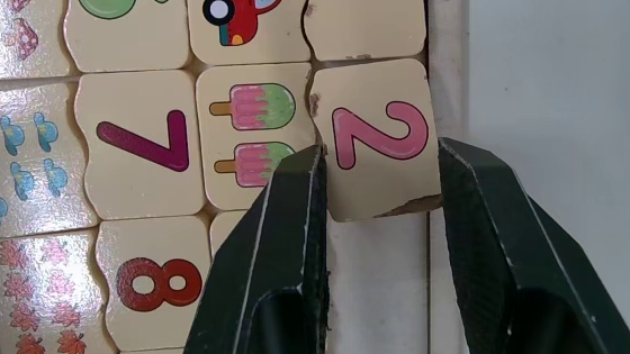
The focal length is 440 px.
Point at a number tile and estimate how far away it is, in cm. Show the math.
Position in the image: (375, 123)
Edge pixels: (365, 64), (386, 214)
Size in pixels = √((386 - 365)² + (214 - 64)²) = 151 px
Physical size ≈ 3.4 cm
Distance from the camera = focal length · physical size / size in pixels = 440 · 3.4 / 151 = 9.9 cm
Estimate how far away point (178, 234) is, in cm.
10.8
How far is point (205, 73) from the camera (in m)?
0.10
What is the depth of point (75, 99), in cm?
10.1
